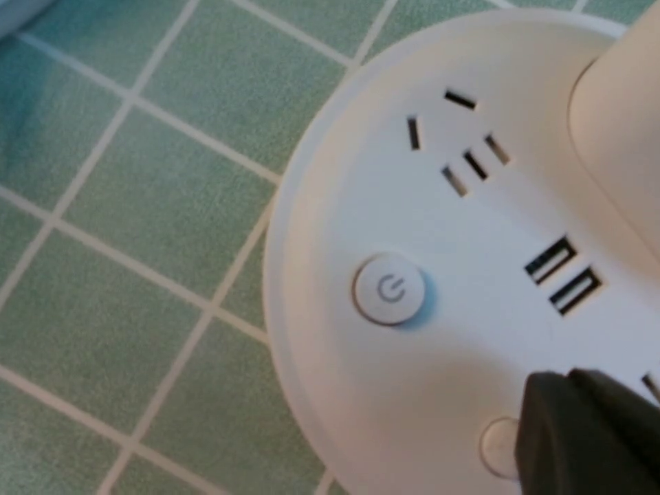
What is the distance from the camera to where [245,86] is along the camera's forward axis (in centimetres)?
16.5

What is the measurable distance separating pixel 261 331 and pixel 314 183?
4.5 centimetres

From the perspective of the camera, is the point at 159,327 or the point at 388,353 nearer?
the point at 388,353

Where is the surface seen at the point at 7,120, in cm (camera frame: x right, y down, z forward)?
(-8.2, -3.2, 16.1)

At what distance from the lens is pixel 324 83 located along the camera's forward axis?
0.166 m

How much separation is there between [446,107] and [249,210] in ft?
0.185

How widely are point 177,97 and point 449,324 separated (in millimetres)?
92

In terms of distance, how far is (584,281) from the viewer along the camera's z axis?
0.428 feet

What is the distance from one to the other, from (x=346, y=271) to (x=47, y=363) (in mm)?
80

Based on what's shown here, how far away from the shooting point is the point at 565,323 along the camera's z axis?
0.128 metres

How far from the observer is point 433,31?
137 mm

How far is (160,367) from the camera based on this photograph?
0.154 m

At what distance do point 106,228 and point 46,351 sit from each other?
0.109 feet

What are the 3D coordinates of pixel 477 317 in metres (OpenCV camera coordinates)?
(0.030, 0.014, 0.127)

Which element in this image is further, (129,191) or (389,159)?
(129,191)

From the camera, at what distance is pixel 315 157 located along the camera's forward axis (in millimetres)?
132

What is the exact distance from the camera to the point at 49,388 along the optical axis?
15.2 centimetres

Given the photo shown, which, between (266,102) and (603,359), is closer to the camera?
(603,359)

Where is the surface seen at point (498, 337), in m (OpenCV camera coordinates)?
(0.035, 0.018, 0.127)

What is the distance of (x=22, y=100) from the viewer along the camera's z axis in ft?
0.532
